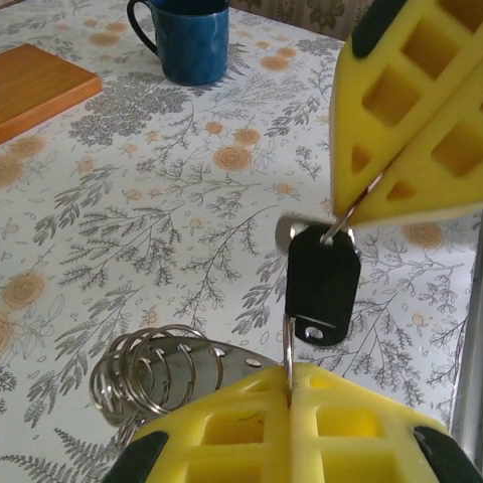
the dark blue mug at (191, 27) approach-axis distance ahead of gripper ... 0.41 m
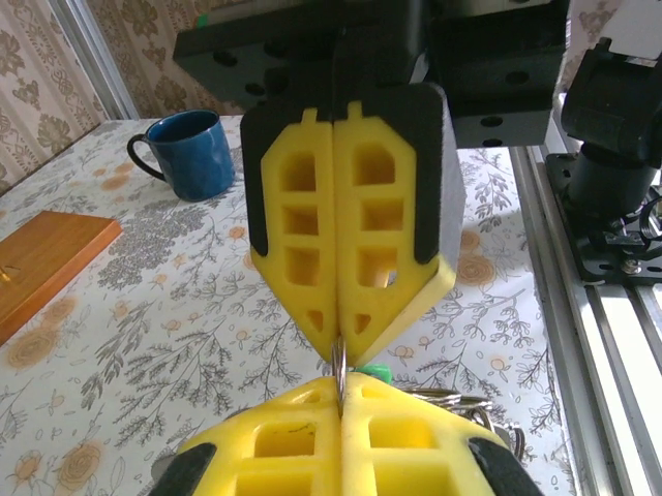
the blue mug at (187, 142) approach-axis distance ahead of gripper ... 0.38 m
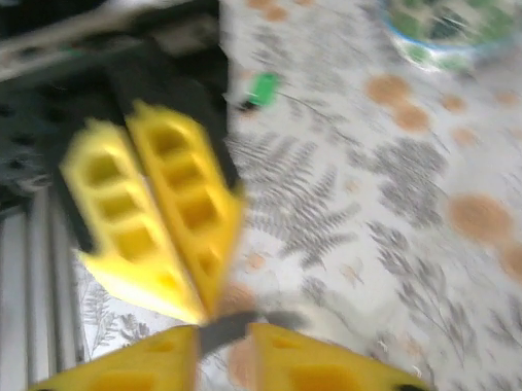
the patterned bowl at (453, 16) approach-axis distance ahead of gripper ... 0.35 m
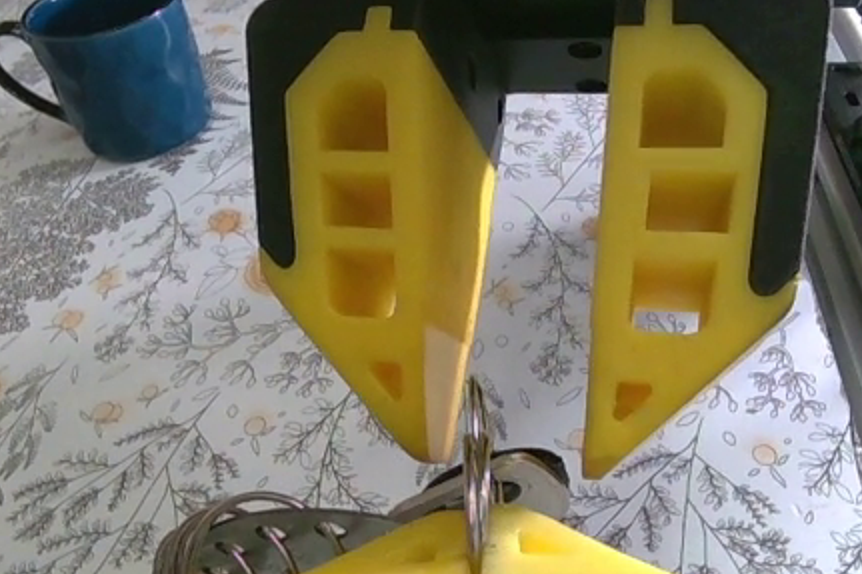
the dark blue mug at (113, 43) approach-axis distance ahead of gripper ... 0.36 m
